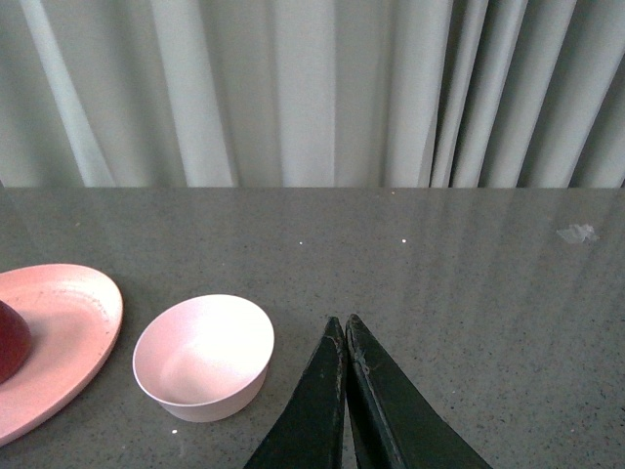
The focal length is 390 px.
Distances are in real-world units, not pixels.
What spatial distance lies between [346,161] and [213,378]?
42.6 cm

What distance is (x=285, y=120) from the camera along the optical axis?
630 millimetres

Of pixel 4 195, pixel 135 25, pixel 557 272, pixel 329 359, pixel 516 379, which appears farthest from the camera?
pixel 4 195

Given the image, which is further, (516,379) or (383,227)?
(383,227)

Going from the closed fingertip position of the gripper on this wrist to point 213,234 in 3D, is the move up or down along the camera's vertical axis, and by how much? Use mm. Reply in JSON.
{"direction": "up", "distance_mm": 29}

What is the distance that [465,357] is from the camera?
376mm

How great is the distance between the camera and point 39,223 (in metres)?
0.594

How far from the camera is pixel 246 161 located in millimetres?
698

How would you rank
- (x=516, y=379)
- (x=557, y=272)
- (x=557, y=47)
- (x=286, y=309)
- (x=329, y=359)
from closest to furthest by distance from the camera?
(x=329, y=359), (x=516, y=379), (x=286, y=309), (x=557, y=272), (x=557, y=47)

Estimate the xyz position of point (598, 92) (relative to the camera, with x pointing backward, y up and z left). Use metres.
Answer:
(-0.562, 0.214, -0.416)

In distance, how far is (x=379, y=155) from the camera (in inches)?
26.32

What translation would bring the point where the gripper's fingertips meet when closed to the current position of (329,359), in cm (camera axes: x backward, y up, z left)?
(2.0, -0.2, 0.4)

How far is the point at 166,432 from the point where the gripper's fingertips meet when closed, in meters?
0.284

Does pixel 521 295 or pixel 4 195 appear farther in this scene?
pixel 4 195

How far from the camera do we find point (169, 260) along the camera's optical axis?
0.513 metres

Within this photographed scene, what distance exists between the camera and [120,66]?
0.593 metres

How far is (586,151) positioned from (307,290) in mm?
543

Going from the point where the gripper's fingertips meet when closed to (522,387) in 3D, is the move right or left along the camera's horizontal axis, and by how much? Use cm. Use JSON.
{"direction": "right", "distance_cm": 18.2}

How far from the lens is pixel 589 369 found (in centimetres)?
36.3

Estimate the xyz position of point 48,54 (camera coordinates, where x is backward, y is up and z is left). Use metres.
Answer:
(-0.560, 0.269, 0.384)

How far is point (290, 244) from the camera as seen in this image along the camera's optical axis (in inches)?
21.32

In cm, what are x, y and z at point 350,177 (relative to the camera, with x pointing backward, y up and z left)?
(-67.9, 10.8, -6.5)

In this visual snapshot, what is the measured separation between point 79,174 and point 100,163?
0.215 ft

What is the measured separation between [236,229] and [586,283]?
1.523ft

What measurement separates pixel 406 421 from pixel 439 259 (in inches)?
18.59

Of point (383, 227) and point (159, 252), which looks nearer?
point (159, 252)

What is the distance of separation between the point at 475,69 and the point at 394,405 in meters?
0.606
